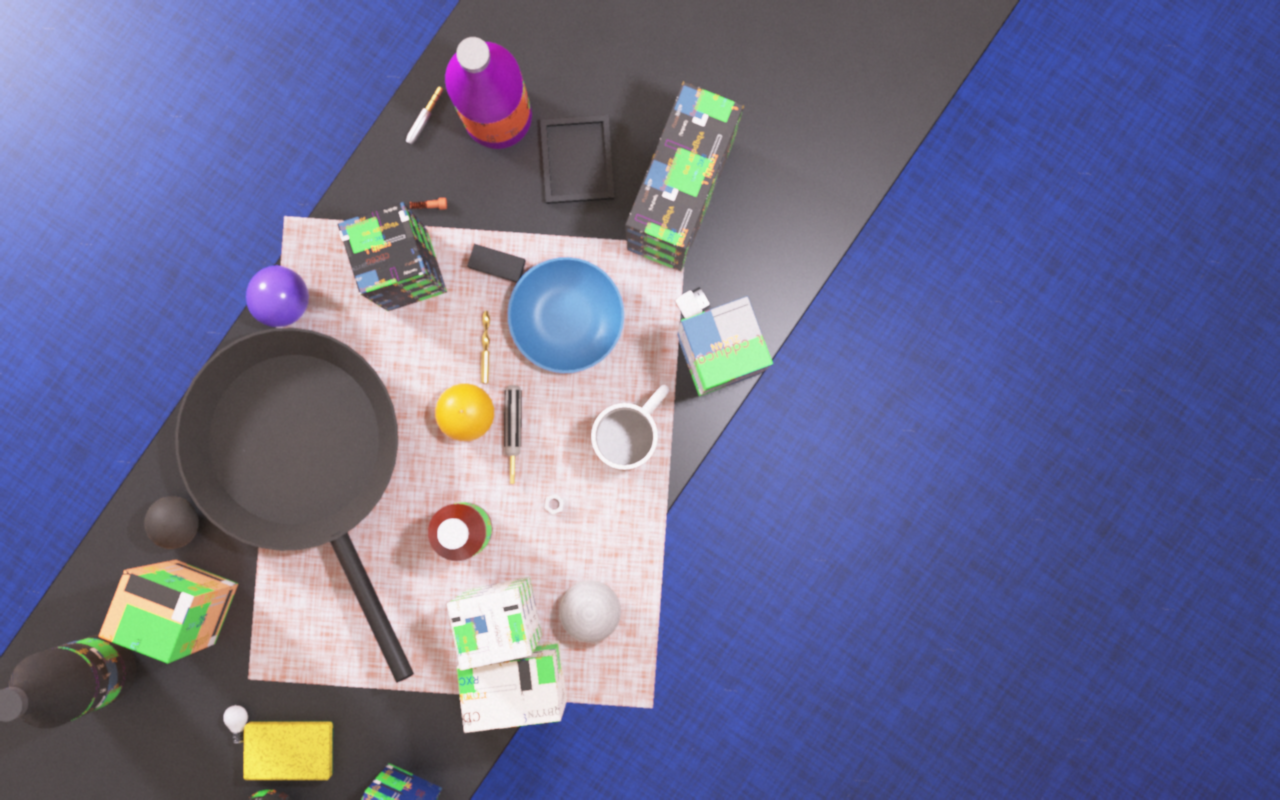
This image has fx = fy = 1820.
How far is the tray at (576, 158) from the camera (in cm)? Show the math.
True size ≈ 9.3 cm
Edges: (574, 117), (580, 201)
Size in pixels = √((580 - 574)² + (201 - 117)²) = 84 px
Distance = focal length · true size / size in pixels = 1820 · 9.3 / 84 = 201.5 cm
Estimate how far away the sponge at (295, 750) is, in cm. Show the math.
True size ≈ 9.5 cm
Edges: (244, 750), (332, 750)
Size in pixels = 332 - 244 = 88 px
Distance = focal length · true size / size in pixels = 1820 · 9.5 / 88 = 196.5 cm
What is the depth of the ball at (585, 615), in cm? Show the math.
True size ≈ 6.5 cm
Edges: (568, 633), (611, 590)
Size in pixels = √((611 - 568)² + (633 - 590)²) = 61 px
Distance = focal length · true size / size in pixels = 1820 · 6.5 / 61 = 193.9 cm
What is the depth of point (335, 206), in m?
2.010
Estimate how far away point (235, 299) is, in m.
2.649
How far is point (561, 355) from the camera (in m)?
1.995
